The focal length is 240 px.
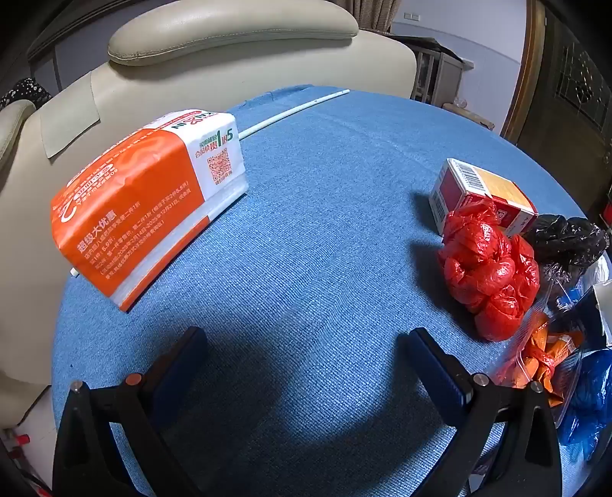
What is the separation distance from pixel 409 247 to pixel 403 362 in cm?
7.1

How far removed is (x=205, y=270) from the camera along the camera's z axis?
0.123 m

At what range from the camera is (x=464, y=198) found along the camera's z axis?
114mm

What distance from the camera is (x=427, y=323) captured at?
10.5 centimetres

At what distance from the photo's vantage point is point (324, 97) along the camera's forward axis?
325 millimetres

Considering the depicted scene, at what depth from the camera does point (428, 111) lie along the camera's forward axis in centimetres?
34.6

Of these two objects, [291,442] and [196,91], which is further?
[196,91]

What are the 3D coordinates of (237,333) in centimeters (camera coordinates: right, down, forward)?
(-3.1, 3.3, 10.3)

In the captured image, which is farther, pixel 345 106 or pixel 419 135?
pixel 345 106

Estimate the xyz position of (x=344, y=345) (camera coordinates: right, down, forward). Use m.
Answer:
(0.018, 0.037, 0.100)

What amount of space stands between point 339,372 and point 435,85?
2.000m

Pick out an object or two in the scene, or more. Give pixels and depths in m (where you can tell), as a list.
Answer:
- cream sofa (237, 73): 0.289 m
- crumpled red bag (490, 268): 0.086 m
- black bag (566, 237)
- red carton (474, 187): 0.111 m

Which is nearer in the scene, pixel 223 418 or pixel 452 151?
pixel 223 418

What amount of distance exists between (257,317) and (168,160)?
88 millimetres

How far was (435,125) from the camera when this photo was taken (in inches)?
11.40

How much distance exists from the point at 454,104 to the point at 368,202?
224.9 cm

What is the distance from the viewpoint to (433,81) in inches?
45.90

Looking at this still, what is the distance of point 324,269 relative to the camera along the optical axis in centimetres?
12.4
